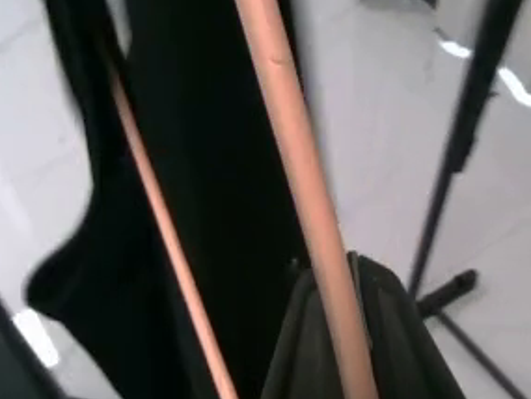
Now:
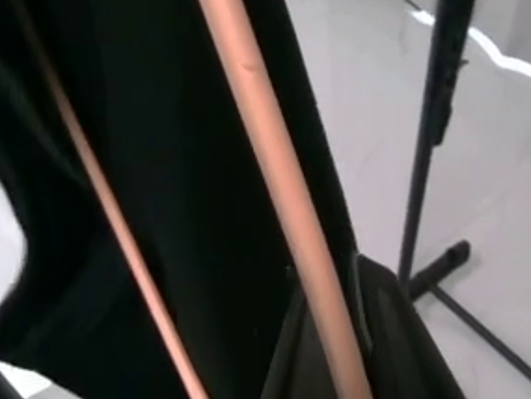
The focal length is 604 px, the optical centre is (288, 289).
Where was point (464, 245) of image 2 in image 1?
[472, 273]
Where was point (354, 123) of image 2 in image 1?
[374, 144]
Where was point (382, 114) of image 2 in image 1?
[403, 138]
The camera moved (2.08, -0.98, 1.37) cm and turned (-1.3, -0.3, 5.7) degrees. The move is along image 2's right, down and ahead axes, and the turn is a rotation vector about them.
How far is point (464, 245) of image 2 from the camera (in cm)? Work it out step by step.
Same point in image 1: (472, 273)
Lens distortion: small
Without the rotation = (472, 273) rotated by (1.3, 0.3, -5.7) degrees = (472, 241)
Parallax in x = 472 - 464 = 8 px, too small to triangulate
Depth: about 128.3 cm
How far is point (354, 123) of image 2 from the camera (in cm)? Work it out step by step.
Same point in image 1: (374, 144)
Lens distortion: small
Without the rotation = (374, 144) rotated by (1.3, 0.3, -5.7) degrees = (362, 121)
Parallax in x = 362 - 354 = 8 px, too small to triangulate
Depth: about 151.1 cm
